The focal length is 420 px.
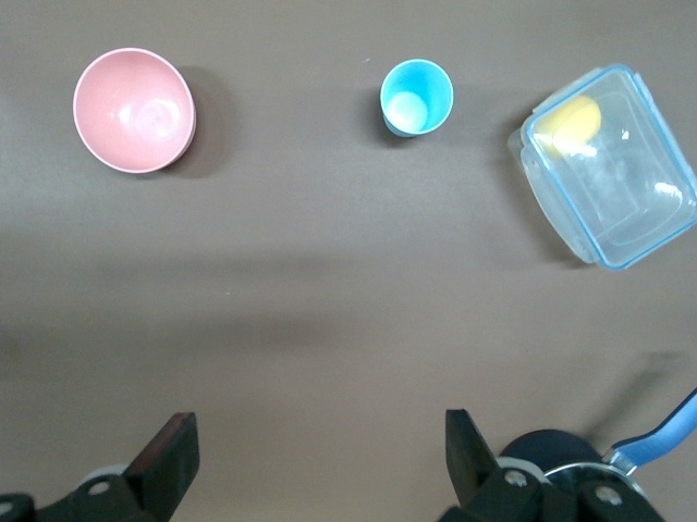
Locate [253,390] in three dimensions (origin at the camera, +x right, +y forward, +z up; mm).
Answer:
(-131, 561, -171)

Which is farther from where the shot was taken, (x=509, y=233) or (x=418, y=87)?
(x=509, y=233)

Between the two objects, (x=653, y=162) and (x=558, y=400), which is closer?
(x=653, y=162)

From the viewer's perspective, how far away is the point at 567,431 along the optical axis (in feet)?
1.874

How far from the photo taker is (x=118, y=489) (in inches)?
4.03

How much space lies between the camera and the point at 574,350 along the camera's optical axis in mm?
556

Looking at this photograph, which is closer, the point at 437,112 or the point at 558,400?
the point at 437,112

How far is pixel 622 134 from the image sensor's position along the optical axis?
0.465 meters

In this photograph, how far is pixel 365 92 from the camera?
0.515 metres

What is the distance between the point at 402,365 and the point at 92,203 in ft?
1.477

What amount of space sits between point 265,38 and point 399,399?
48.9 centimetres

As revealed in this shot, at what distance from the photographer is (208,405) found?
564 millimetres

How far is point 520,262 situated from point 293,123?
0.337 m

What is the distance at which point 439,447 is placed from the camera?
573 mm

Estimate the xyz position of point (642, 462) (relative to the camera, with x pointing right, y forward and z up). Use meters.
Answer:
(0.347, 0.498, -0.239)

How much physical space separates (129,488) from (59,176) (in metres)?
0.549

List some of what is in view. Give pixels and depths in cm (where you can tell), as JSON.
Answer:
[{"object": "pink bowl", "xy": [134, 110], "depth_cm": 50.0}, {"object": "blue cup", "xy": [417, 96], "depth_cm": 50.9}, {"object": "clear box", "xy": [611, 163]}]

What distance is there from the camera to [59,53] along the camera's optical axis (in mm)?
509
